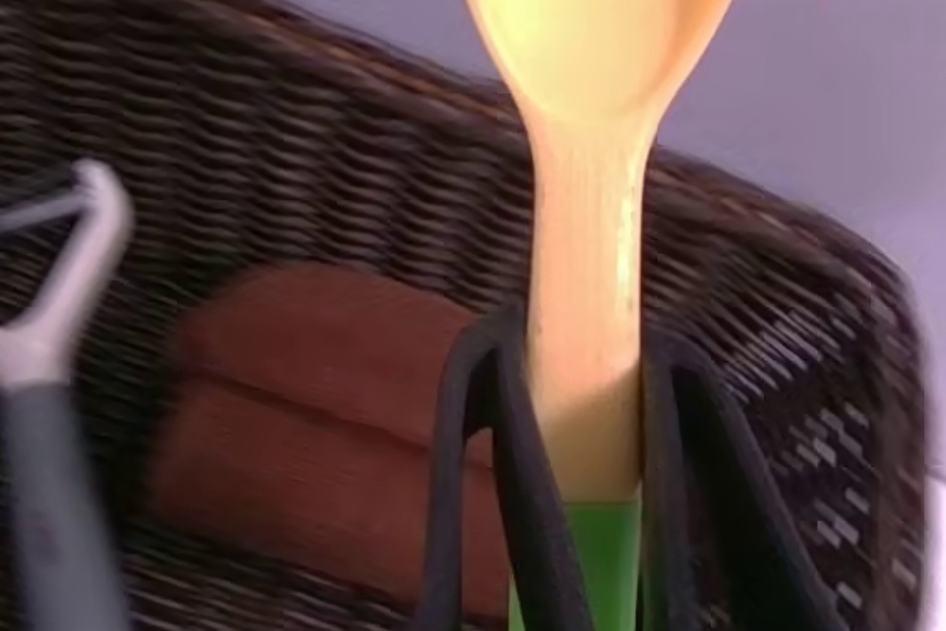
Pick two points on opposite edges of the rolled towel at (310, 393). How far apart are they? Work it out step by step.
Real size ≈ 7.1 cm
Edges: (278, 559), (335, 267)
Size in pixels = √((335 - 278)² + (559 - 267)²) = 298 px
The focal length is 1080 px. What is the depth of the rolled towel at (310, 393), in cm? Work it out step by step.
Distance from the camera = focal length × real size / size in pixels = 1080 × 7.1 / 298 = 25.7 cm
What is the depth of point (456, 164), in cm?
27.4
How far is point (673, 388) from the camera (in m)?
0.120
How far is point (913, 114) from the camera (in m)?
0.245
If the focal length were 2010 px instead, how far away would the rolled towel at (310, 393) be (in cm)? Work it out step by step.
Distance from the camera = focal length × real size / size in pixels = 2010 × 7.1 / 298 = 47.9 cm
